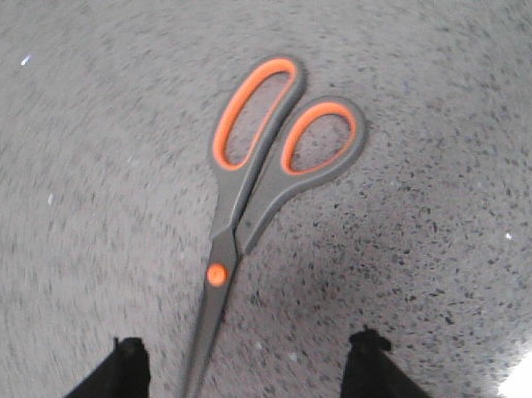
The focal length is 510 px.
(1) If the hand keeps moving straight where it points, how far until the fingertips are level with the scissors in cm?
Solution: 16.0 centimeters ahead.
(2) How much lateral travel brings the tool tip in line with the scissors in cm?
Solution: My estimate is 0.3 centimeters to the right.
